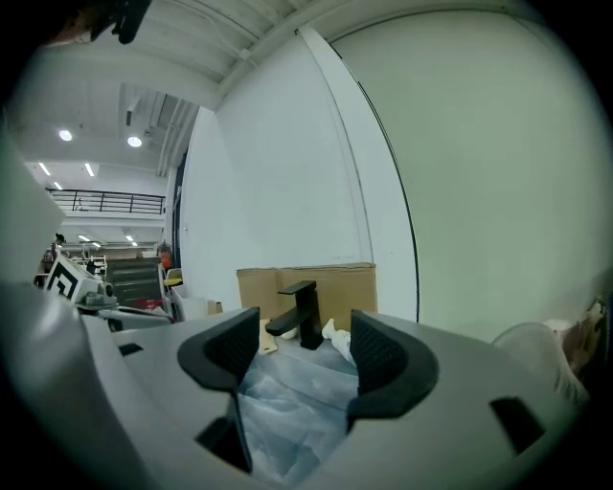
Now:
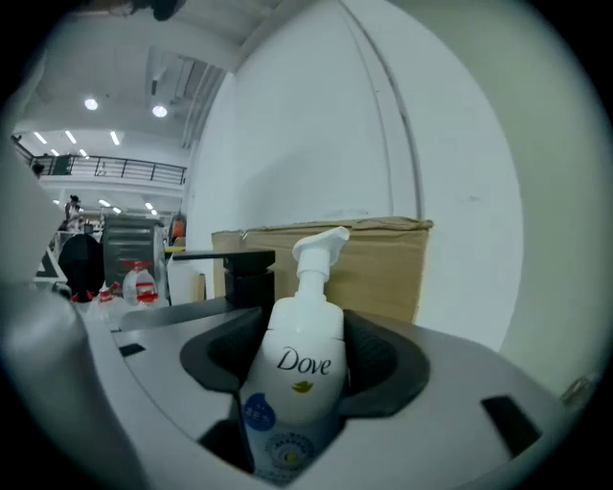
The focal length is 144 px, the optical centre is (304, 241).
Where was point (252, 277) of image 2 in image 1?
[311, 294]
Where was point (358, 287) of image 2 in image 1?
[353, 290]
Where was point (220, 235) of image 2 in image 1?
[249, 272]
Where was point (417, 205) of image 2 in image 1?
[371, 253]
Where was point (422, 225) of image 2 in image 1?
[372, 266]
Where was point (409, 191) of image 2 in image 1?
[368, 250]
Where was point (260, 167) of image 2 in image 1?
[277, 223]
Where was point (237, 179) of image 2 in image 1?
[253, 227]
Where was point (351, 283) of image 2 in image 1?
[350, 289]
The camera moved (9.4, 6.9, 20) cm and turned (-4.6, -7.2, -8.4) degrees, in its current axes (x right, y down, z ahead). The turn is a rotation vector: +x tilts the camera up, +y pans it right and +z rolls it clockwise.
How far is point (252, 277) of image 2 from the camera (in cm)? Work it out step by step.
Same point in image 1: (311, 294)
Lens distortion: small
Corrected for the turn = (311, 294) rotated by (4.6, 7.2, 8.4) degrees = (322, 283)
Parallax in x = 322 - 252 = 70 px
Pixels from centre = 322 - 304 = 18 px
Depth = (focal length × move right - pixels from centre × move ahead) / parallax = (144 × 9.4 - 18 × 20) / 70 = (1353.6 - 360) / 70 = 993.6 / 70 = 14.2 cm
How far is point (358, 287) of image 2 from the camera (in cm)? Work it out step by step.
Same point in image 1: (353, 290)
Lens distortion: small
Corrected for the turn = (353, 290) rotated by (4.6, 7.2, 8.4) degrees = (365, 288)
Parallax in x = 365 - 358 = 7 px, too small to triangulate
Depth by eye ≈ 12.6 cm
